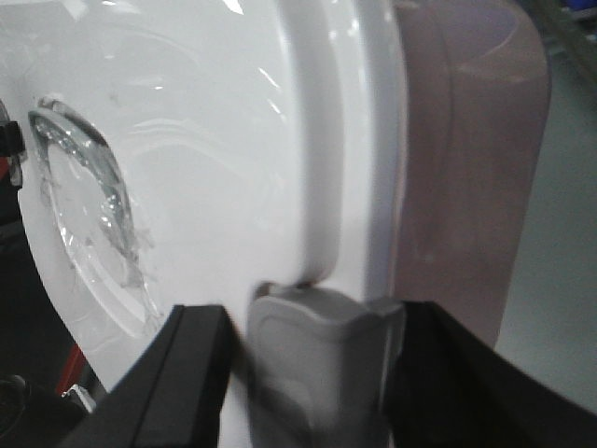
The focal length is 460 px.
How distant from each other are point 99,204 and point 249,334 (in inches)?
3.99

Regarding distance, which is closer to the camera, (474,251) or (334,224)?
(334,224)

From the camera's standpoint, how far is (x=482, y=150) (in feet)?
0.362

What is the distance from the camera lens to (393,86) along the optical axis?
0.083 metres

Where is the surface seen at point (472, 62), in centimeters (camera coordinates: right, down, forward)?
(3.9, -3.3, 10.3)

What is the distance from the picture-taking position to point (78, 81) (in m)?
0.152

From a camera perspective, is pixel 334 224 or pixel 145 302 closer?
pixel 334 224

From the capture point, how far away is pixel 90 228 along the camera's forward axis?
0.648 feet

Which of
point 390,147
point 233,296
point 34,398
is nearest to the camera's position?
point 390,147

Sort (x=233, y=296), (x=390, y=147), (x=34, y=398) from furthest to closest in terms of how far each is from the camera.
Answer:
(x=34, y=398)
(x=233, y=296)
(x=390, y=147)

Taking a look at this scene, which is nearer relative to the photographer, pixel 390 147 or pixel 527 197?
pixel 390 147

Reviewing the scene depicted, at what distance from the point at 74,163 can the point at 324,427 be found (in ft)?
0.461

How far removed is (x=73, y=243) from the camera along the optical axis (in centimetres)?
23.9

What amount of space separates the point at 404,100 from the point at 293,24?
24 millimetres

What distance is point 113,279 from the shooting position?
207mm

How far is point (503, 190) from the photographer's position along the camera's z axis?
12.0cm

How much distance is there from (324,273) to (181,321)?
33mm

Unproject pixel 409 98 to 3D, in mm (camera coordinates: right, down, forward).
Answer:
(21, -21, 86)

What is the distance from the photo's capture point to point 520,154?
0.389 ft

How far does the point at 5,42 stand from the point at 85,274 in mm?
117

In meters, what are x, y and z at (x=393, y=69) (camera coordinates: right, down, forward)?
(0.017, -0.025, 0.083)

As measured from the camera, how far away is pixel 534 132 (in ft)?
0.390

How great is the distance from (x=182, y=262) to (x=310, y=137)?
0.236 ft
